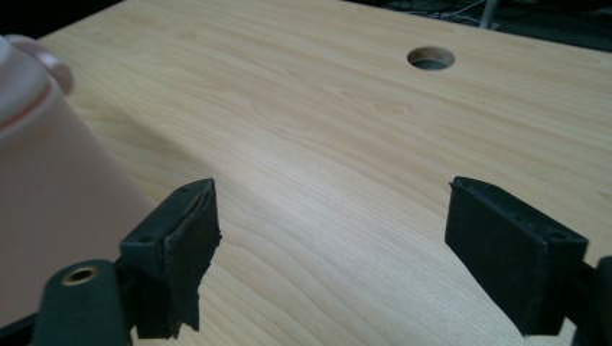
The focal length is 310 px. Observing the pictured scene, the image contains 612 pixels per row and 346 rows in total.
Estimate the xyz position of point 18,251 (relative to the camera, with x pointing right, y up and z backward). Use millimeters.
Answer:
(-133, -37, -145)

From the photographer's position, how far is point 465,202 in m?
0.087

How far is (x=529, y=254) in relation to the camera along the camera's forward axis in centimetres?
6.7

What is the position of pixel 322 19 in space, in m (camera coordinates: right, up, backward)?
(0.024, 0.211, -0.431)

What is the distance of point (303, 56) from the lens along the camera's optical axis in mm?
372

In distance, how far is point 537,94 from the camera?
28.4 cm

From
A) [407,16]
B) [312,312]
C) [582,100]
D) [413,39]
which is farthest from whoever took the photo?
[407,16]

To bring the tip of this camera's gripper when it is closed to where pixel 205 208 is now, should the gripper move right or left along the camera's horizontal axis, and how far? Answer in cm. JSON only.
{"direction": "left", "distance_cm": 3.6}

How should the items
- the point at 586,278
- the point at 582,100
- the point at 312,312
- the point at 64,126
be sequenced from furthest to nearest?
the point at 582,100
the point at 312,312
the point at 64,126
the point at 586,278

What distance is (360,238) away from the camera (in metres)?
0.213

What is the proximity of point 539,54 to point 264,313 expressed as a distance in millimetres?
366

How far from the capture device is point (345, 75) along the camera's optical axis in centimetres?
33.8

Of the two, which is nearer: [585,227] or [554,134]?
[585,227]

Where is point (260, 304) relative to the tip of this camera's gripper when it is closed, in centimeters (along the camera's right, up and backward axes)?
(-3.6, -7.5, -8.0)

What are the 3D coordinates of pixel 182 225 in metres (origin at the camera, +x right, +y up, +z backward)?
(-0.028, -0.012, -0.071)

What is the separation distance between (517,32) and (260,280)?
1.793 metres

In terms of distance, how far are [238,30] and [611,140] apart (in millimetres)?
420

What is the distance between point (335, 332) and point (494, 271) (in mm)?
123

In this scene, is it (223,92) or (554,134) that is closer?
(554,134)

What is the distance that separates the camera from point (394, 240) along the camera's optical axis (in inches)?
8.25

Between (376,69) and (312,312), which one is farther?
(376,69)

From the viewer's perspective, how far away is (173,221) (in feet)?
0.232

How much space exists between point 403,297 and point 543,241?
0.136 metres

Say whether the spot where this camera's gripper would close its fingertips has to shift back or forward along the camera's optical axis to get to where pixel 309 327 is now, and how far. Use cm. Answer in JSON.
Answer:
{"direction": "forward", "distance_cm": 6.8}

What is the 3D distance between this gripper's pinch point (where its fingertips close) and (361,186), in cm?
13.4

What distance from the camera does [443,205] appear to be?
0.728 feet

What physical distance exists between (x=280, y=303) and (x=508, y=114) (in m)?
0.247
